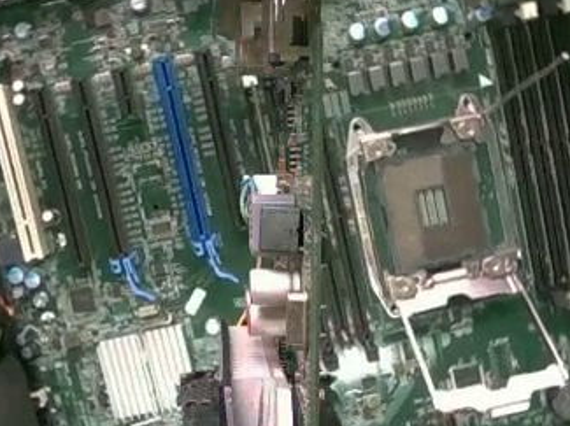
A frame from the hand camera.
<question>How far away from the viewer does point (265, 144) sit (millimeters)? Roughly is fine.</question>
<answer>Measured from the camera, point (265, 144) is 341 mm away.</answer>
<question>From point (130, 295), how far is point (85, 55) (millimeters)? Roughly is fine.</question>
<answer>The actual distance between point (130, 295) and point (85, 55) is close to 121 mm.</answer>
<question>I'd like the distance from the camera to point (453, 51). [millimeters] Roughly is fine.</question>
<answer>Measured from the camera, point (453, 51) is 342 mm away.</answer>
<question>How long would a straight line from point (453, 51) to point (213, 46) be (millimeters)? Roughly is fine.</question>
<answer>Straight-line distance, point (453, 51) to point (213, 46): 117 mm.</answer>
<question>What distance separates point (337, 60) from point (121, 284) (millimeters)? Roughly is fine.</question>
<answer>Measured point to point, point (337, 60) and point (121, 284) are 155 mm apart.</answer>
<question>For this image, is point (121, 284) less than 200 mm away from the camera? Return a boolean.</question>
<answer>false</answer>
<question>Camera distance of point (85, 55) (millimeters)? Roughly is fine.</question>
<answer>The distance between the lens and point (85, 55) is 329 mm.</answer>
